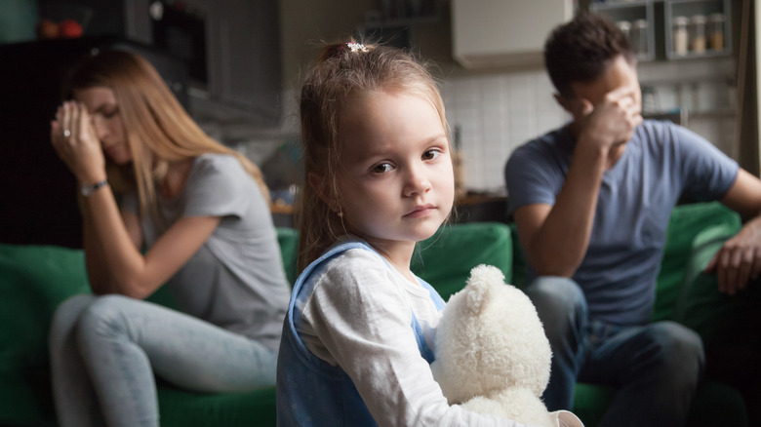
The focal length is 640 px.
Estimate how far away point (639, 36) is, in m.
4.133
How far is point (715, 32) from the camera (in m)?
4.027
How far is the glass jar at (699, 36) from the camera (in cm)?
406.6
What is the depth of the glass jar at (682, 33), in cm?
410.5
